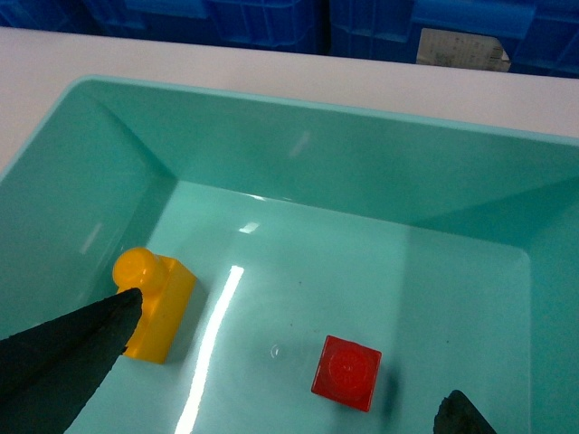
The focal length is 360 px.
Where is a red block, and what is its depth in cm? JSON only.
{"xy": [348, 366], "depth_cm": 18.7}
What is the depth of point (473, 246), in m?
0.24
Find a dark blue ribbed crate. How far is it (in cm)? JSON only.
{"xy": [59, 15], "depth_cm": 45.2}
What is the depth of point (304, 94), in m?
0.32
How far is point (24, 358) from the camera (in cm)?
6.6
